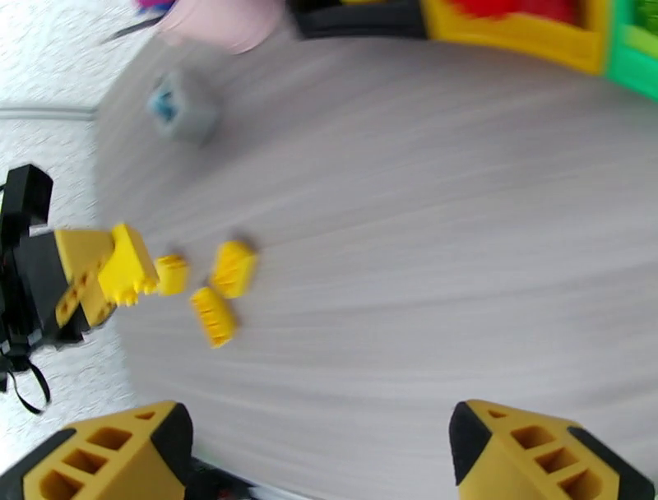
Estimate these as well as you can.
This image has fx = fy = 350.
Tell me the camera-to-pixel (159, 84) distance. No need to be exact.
35 cm
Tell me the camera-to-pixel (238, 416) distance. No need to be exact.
39 cm
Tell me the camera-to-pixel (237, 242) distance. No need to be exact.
34 cm
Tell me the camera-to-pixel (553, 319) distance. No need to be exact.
20 cm
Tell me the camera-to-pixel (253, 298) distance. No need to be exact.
35 cm
